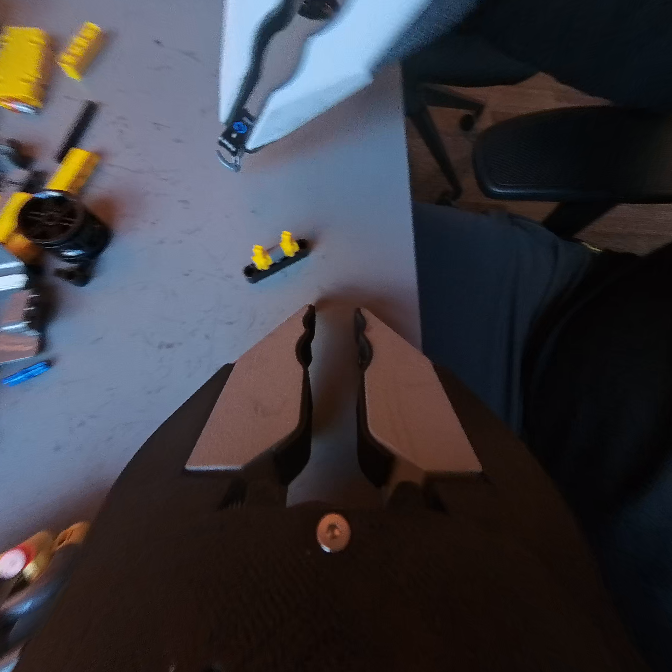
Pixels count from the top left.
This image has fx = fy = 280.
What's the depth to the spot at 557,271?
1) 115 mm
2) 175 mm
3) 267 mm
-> 3)
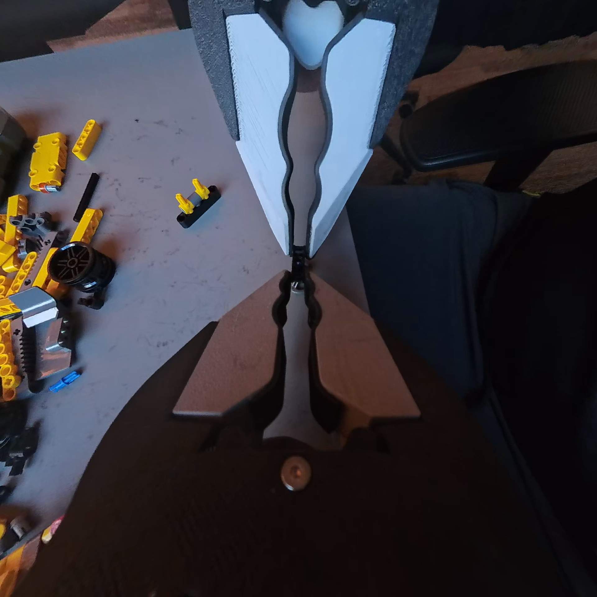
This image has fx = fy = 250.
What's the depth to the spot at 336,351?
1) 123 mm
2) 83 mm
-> 2)
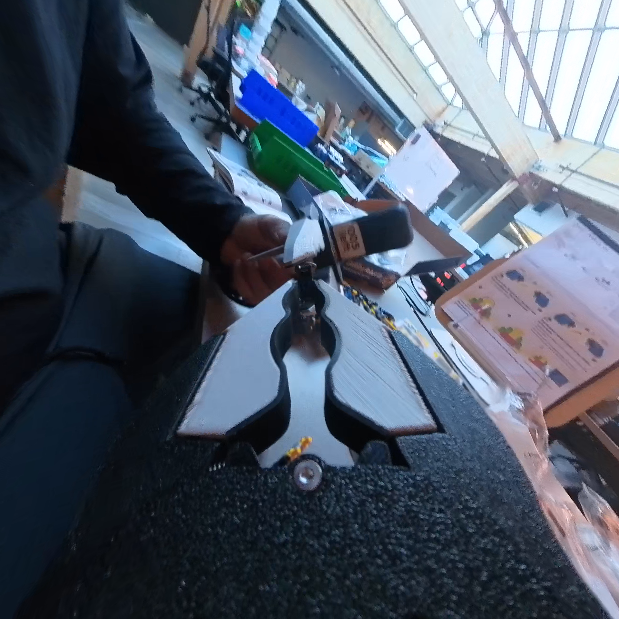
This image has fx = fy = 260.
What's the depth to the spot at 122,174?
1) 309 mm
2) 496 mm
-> 1)
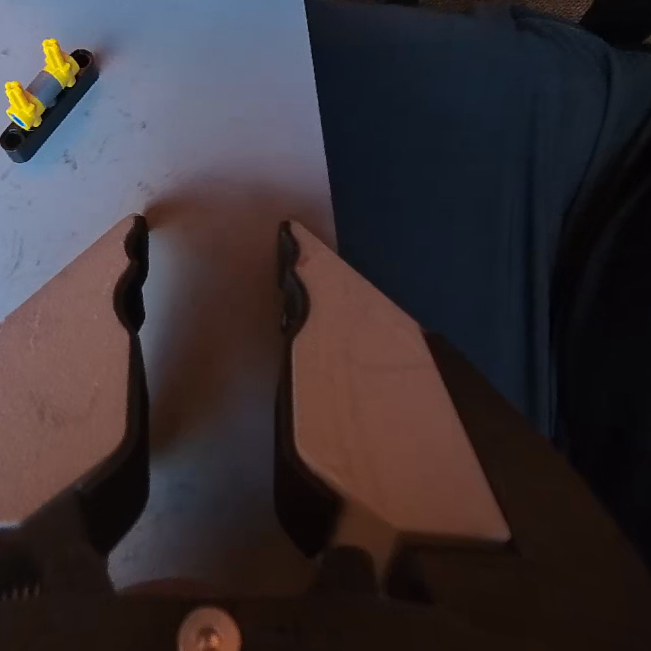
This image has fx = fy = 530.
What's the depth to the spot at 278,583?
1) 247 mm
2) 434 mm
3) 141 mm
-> 3)
